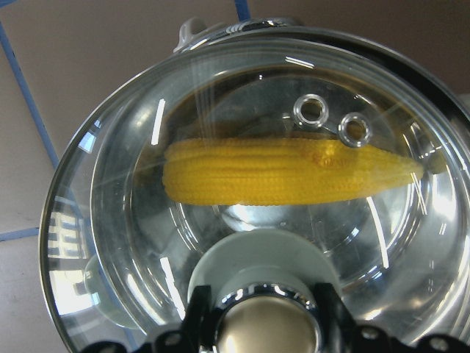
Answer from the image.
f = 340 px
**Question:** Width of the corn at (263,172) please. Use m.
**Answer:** 0.044 m

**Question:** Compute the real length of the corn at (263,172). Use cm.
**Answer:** 17.2 cm

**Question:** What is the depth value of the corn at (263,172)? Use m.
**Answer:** 0.223 m

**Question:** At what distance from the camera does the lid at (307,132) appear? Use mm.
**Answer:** 226 mm

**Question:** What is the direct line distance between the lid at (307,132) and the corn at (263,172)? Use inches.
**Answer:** 1.6 in

